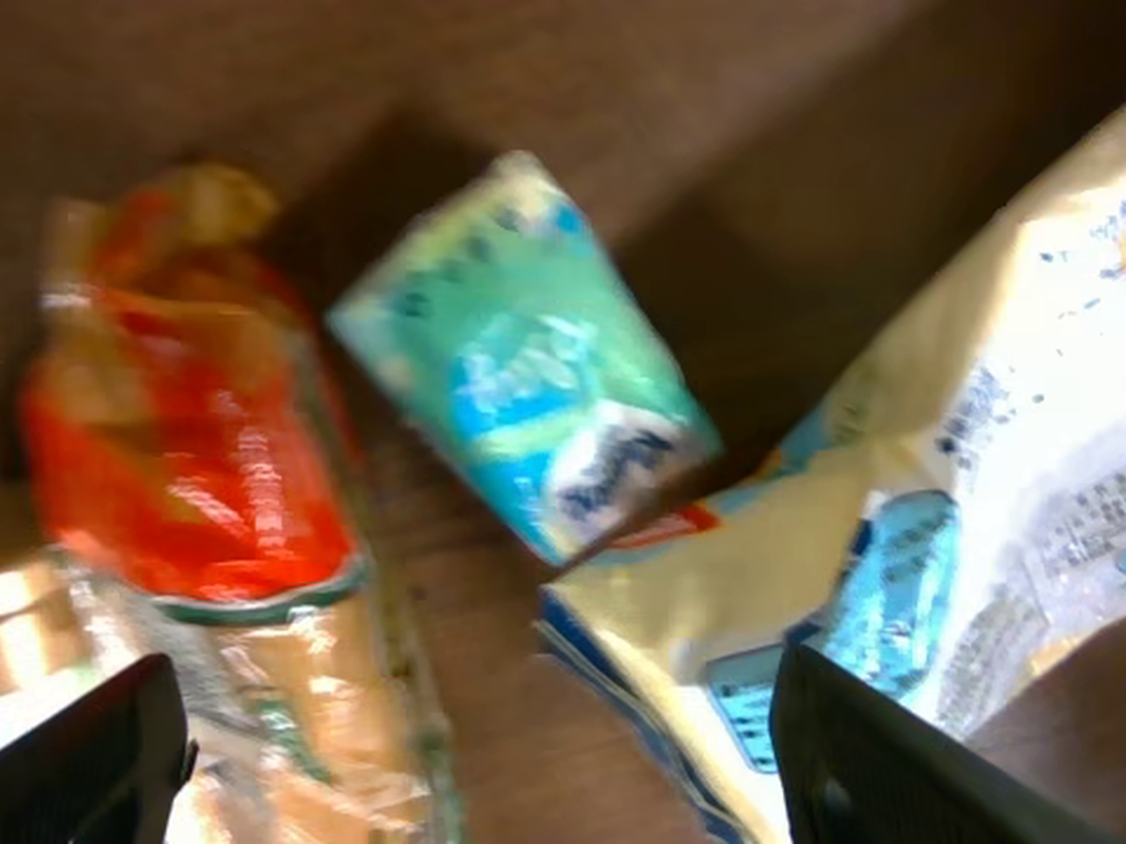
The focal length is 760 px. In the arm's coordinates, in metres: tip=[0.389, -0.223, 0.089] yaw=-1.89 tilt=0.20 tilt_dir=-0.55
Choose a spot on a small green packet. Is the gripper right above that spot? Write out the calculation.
Small green packet: at (517, 385)
Going straight down, the gripper lands at: (465, 497)
Gap right in the image ≈ 0.010 m
Gap up in the image ≈ 0.027 m
Image right, in the arm's axes = (cos(yaw), sin(yaw)) = (cos(-1.89), sin(-1.89)) = (-0.314, -0.949)
Image up, in the arm's axes = (-sin(yaw), cos(yaw)) = (0.949, -0.314)
Move = gap right × image right + gap up × image up = 0.010 × (-0.314, -0.949) + 0.027 × (0.949, -0.314) = (0.022, -0.018) m
Goal = tip + move = (0.389, -0.223) + (0.022, -0.018) = (0.411, -0.241) m
Distance to move = √(0.022² + (-0.018)²) = 0.028 m
Lined up (within 0.02 m)? 0.028 ≥ 0.02, so no
